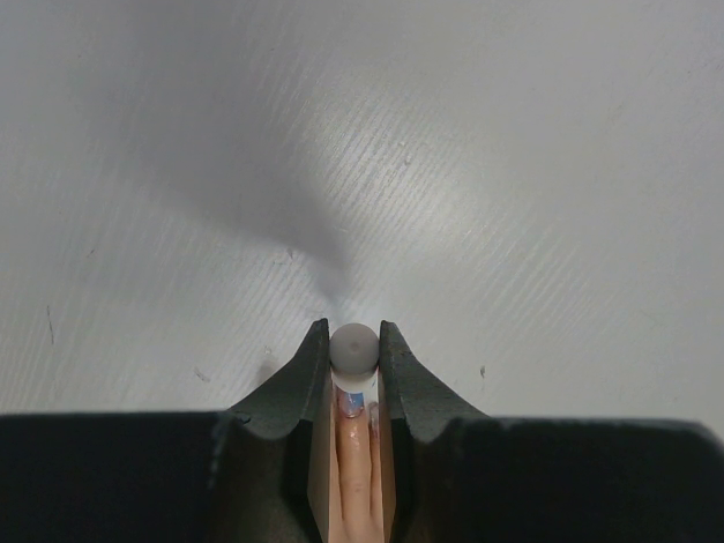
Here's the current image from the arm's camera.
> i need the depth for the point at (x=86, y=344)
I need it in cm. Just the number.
17.2
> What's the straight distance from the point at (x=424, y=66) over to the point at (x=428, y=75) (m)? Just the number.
0.003
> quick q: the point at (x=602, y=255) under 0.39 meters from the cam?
yes
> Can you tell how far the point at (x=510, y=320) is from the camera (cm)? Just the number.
20.7
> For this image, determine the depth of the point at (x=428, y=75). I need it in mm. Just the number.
151
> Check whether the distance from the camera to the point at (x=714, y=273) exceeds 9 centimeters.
yes
